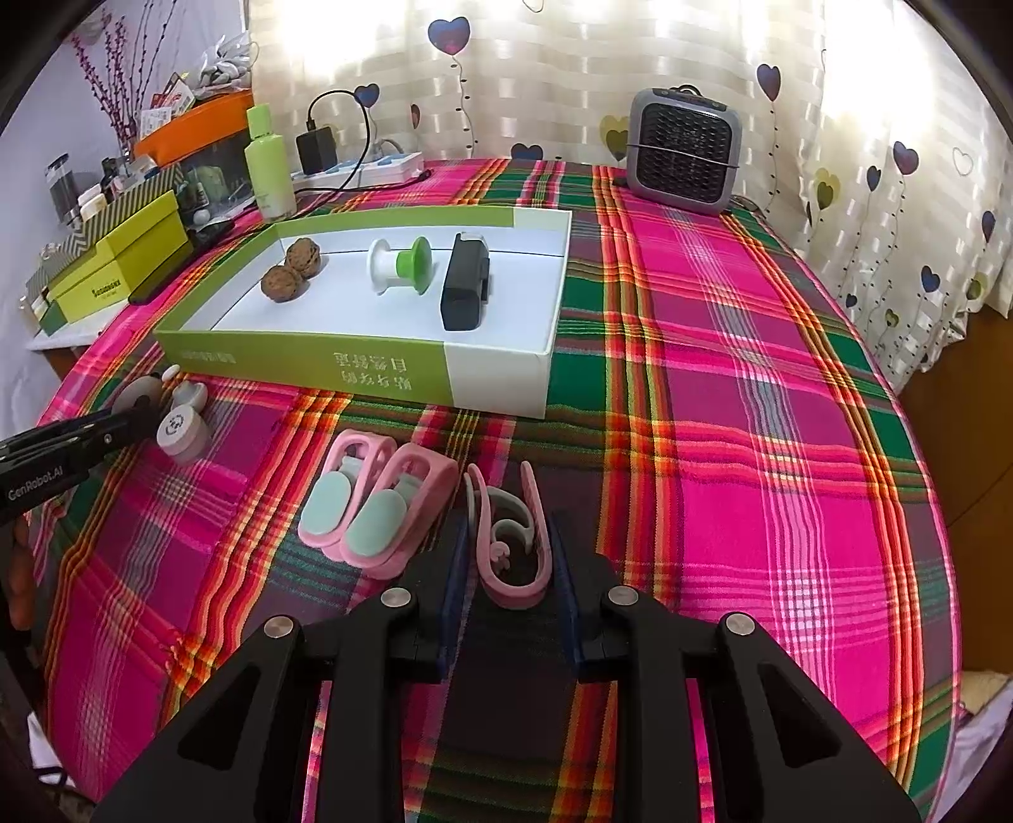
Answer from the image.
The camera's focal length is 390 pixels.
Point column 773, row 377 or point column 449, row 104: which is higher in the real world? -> point column 449, row 104
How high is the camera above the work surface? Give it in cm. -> 12.1
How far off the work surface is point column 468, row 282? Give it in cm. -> 2.7
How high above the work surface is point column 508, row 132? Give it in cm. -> 3.9
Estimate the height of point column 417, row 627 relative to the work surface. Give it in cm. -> 4.0
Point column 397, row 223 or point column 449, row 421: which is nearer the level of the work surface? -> point column 449, row 421
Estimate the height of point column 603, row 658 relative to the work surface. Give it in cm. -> 4.3
